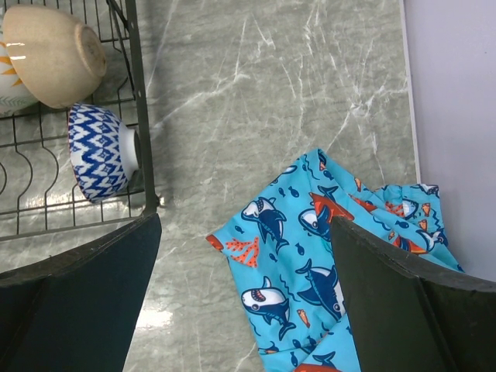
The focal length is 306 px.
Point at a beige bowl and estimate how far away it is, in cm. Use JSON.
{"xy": [54, 54], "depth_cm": 32.6}
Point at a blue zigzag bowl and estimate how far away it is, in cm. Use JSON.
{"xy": [97, 151], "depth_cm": 31.1}
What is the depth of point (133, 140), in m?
0.348
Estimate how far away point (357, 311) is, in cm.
10.9
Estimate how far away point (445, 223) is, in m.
0.422
